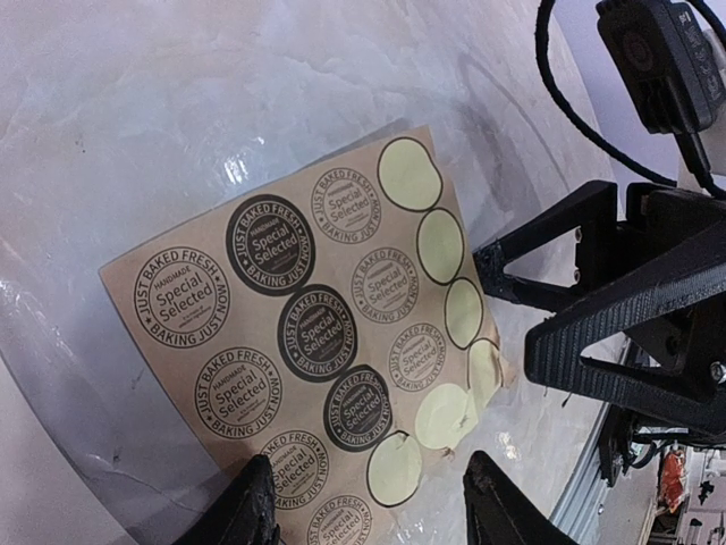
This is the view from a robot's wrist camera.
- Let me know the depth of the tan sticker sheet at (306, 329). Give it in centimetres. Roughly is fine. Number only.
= 11
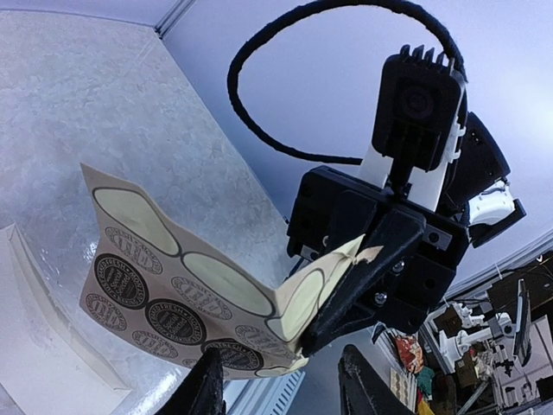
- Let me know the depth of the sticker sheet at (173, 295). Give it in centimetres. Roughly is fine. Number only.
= 10
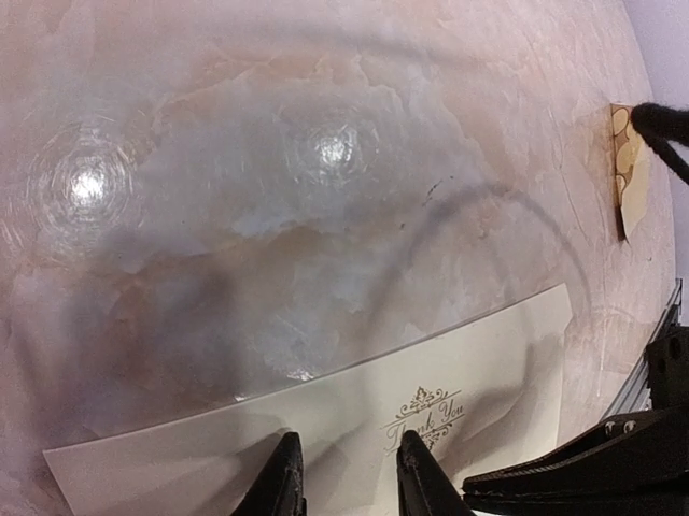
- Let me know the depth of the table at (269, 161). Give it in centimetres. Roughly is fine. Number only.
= 9
